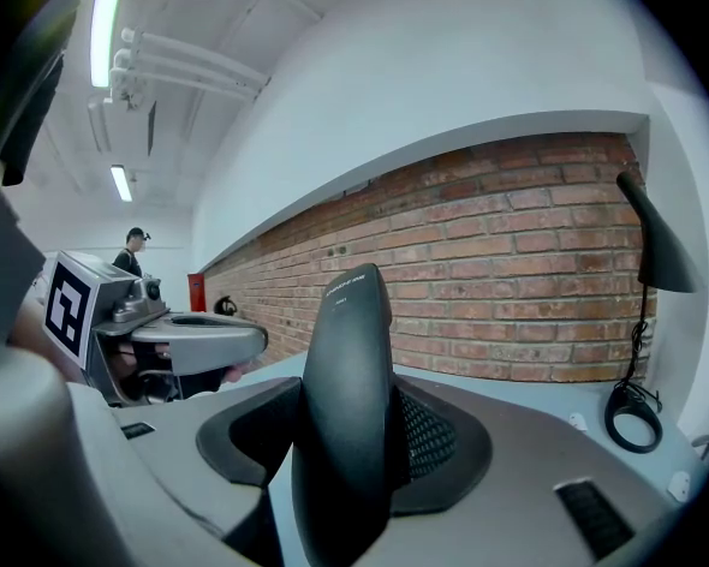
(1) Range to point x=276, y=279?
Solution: 108.6 cm
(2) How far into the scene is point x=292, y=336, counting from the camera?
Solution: 101.7 cm
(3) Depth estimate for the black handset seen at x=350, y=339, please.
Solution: 9.9 cm
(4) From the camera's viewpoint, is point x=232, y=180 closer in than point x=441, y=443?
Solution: no
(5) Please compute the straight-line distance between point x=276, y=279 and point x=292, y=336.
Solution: 37.3 cm
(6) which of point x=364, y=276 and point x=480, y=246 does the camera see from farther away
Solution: point x=480, y=246
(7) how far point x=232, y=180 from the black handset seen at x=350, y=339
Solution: 184.9 cm
